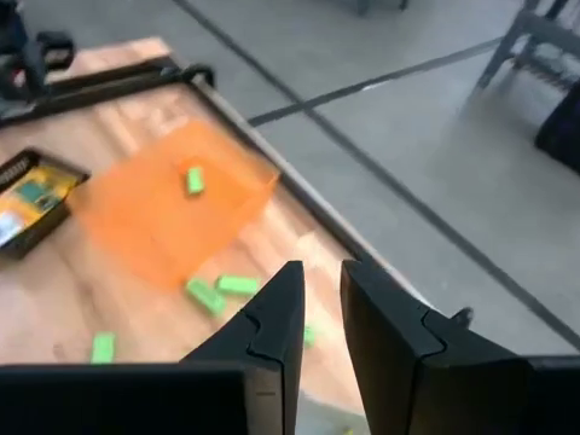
1. Which of the two, the surface at (202, 243) or the surface at (493, 284), is further from the camera?
A) the surface at (493, 284) B) the surface at (202, 243)
A
2. From where this photo was taken, how far away is the surface at (429, 30)?
A) 19.7 feet B) 10.8 feet C) 3.2 feet D) 5.9 feet
B
3. Could you work out the distance between the surface at (429, 30) and the surface at (493, 284)?
A) 30.3 feet B) 12.4 feet C) 19.4 feet D) 7.9 feet
D
